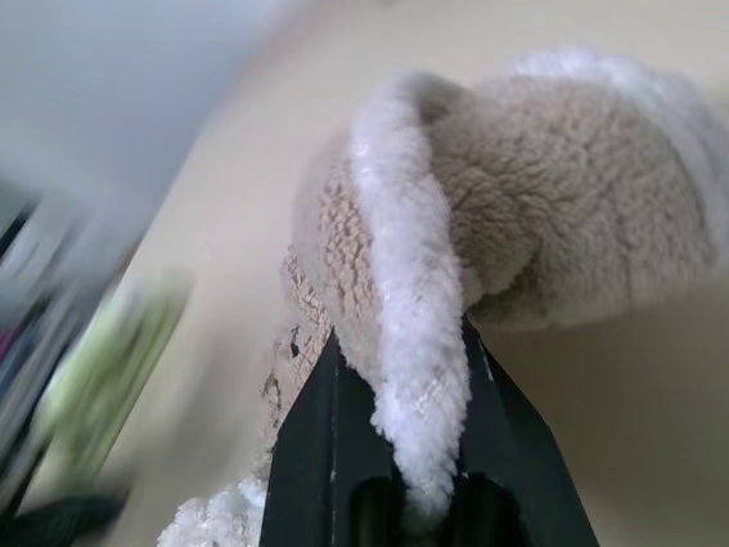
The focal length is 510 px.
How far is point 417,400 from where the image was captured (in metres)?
0.060

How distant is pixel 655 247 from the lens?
0.074m

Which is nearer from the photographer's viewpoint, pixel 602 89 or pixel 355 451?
pixel 355 451

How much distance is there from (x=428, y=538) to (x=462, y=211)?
44 mm

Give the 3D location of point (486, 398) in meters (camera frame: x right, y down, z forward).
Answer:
(0.015, 0.015, 0.063)

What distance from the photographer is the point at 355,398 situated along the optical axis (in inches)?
2.50

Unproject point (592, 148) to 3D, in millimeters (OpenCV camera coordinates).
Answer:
(33, -18, 75)

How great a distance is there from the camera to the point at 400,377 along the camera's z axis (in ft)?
0.200

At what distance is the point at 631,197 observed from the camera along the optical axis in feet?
0.242

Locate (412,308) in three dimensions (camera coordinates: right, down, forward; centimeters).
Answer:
(0.6, 0.4, 6.1)

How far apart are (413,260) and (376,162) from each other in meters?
0.017

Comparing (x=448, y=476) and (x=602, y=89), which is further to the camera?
(x=602, y=89)

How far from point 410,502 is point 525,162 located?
0.050 metres

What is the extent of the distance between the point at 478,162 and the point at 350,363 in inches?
1.43

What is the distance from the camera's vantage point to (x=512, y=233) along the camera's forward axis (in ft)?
0.251

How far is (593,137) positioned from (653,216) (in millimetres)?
14

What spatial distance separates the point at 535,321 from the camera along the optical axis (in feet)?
0.281

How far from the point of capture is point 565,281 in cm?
7.8

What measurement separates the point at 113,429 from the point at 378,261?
39.4 centimetres

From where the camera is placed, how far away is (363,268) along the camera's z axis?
6.8 cm
